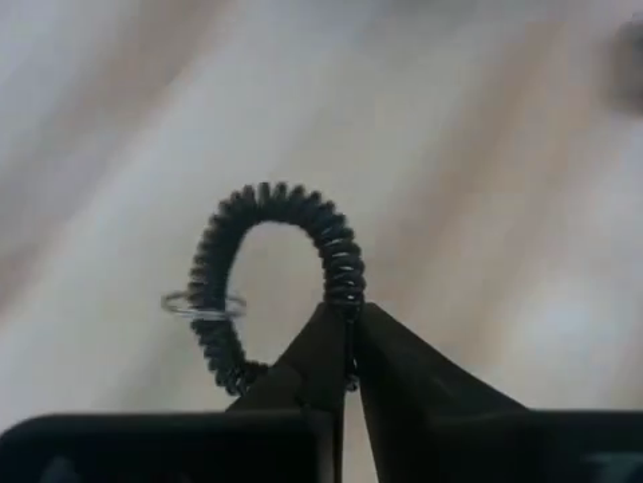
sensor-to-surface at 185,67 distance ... 15.0 centimeters
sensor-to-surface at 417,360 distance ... 7.4 centimeters
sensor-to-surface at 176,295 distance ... 15.3 centimeters
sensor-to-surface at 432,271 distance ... 18.8 centimeters
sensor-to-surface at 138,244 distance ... 14.7 centimeters
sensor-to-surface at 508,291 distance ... 20.2 centimeters
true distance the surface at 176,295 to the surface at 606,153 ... 21.6 centimeters
